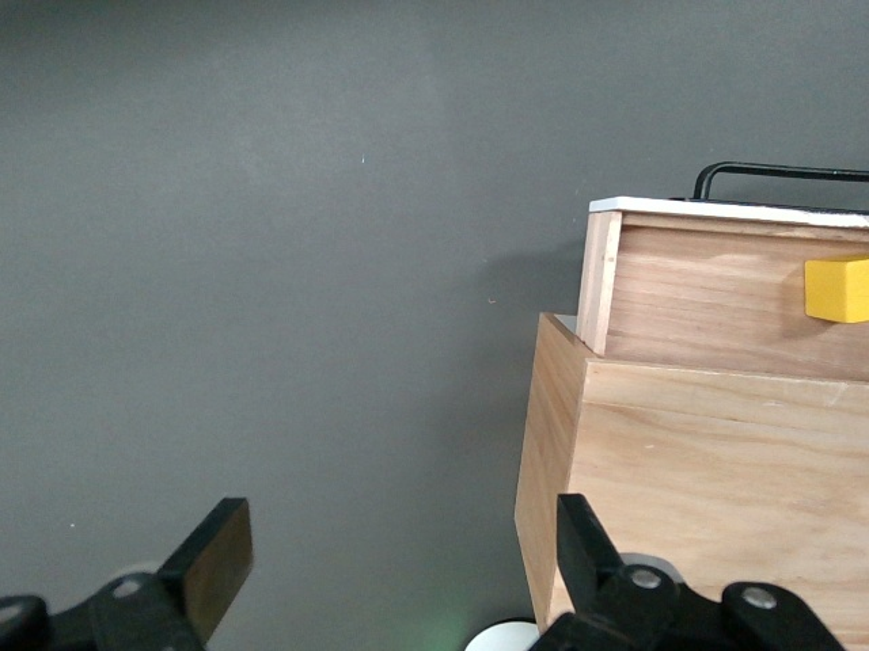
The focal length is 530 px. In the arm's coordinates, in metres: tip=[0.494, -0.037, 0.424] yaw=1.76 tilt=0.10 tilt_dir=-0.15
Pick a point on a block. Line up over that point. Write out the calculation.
Block: pixel (837, 281)
Going straight down, the gripper lands at: (443, 313)
Offset right in the image ≈ 0.324 m
Offset up in the image ≈ 0.048 m
Image right, in the arm's axes = (cos(yaw), sin(yaw)) = (cos(1.76), sin(1.76)) = (-0.188, 0.982)
Image up, in the arm's axes = (-sin(yaw), cos(yaw)) = (-0.982, -0.188)
Move = offset right · image right + offset up · image up = 0.324 · (-0.188, 0.982) + 0.048 · (-0.982, -0.188) = (-0.108, 0.309) m
New position = tip + move = (0.494, -0.037) + (-0.108, 0.309) = (0.386, 0.272) m
Distance to move = √((-0.108)² + 0.309²) = 0.327 m
Lined up before the move (within 0.02 m)? 0.327 ≥ 0.02, so no
